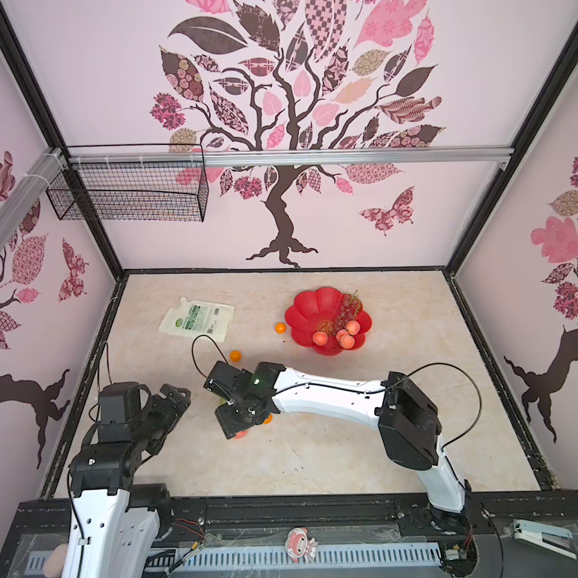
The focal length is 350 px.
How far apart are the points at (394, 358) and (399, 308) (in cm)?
19.6
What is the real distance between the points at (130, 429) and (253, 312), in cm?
61.8
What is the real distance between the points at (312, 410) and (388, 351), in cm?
53.9
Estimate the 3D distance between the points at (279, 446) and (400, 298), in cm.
62.7
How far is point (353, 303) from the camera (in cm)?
106.1
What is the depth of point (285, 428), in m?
0.890
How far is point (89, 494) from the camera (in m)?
0.477
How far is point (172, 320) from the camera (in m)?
1.090
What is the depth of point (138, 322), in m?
1.099
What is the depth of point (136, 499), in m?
0.651
